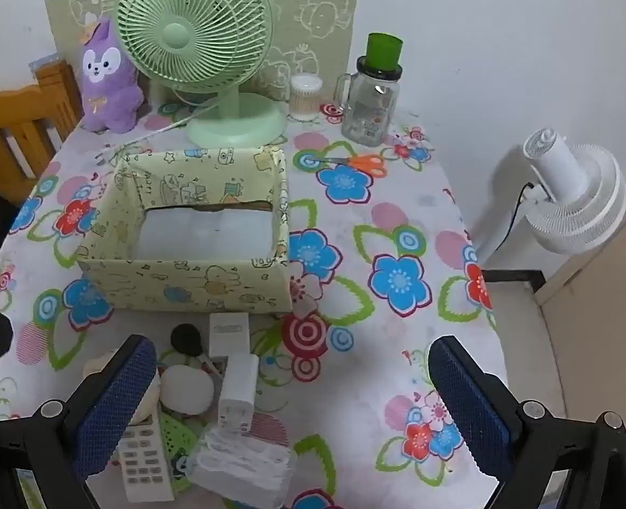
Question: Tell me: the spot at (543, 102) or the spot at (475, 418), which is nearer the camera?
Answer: The spot at (475, 418).

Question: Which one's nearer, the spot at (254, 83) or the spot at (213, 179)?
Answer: The spot at (213, 179).

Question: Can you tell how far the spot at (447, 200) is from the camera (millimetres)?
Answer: Approx. 481 mm.

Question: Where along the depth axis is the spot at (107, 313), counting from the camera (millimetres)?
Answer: Approx. 319 mm.

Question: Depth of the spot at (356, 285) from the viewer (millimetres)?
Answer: Approx. 378 mm.

